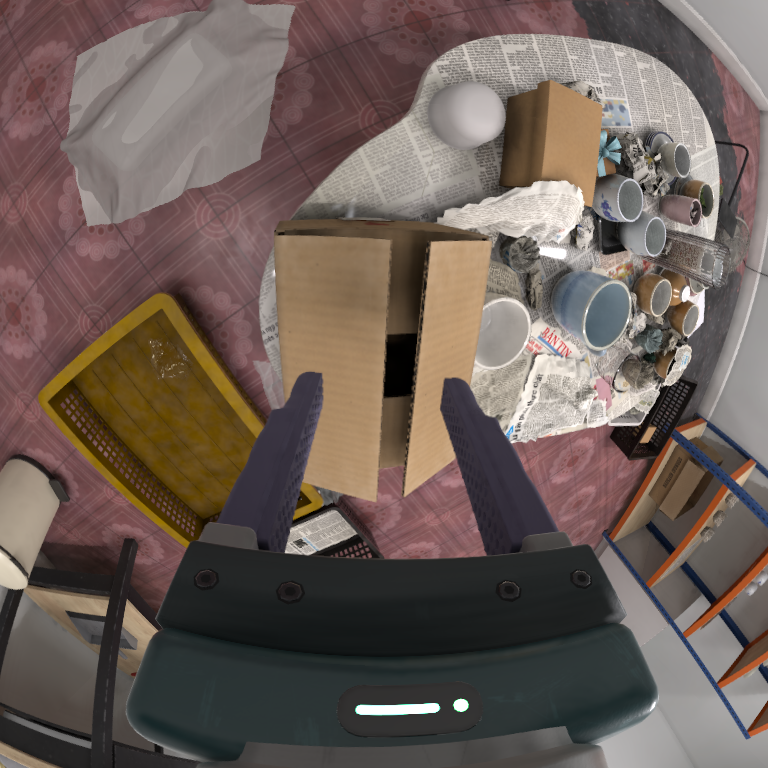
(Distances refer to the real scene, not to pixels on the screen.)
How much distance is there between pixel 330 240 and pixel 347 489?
0.210 m

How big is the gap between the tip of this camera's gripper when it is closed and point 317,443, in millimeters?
147

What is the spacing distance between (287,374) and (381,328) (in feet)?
0.287

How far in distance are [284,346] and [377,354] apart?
0.073 m

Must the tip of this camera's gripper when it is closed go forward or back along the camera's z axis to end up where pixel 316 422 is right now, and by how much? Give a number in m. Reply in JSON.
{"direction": "back", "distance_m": 0.023}

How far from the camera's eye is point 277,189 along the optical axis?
0.642m

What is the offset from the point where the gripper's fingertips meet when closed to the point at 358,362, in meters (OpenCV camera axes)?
(-0.017, -0.018, 0.081)

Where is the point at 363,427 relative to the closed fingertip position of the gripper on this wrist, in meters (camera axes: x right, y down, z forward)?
(-0.015, 0.030, 0.106)

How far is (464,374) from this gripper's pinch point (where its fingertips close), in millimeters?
157

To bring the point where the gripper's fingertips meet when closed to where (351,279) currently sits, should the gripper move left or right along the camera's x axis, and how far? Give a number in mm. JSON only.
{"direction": "left", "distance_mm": 20}

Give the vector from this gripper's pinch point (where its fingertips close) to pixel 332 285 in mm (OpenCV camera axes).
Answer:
(-33, -68, 60)

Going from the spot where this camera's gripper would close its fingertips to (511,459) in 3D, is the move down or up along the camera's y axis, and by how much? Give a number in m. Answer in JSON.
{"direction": "down", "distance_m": 0.020}

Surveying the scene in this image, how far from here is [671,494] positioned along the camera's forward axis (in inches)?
57.78

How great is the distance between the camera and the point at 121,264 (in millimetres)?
613

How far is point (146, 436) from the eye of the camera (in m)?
0.816

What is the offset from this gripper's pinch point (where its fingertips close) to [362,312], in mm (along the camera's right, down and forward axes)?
(-13, -50, 63)

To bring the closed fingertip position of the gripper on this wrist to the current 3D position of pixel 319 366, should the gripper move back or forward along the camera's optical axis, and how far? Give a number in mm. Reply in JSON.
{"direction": "forward", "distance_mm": 92}

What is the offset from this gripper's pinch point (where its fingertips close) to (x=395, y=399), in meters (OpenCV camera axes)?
(0.011, 0.010, 0.149)

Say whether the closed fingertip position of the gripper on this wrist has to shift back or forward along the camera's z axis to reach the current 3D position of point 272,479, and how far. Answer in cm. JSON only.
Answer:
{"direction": "back", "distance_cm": 7.7}

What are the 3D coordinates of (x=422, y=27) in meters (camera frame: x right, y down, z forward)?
(0.085, -0.789, 0.510)
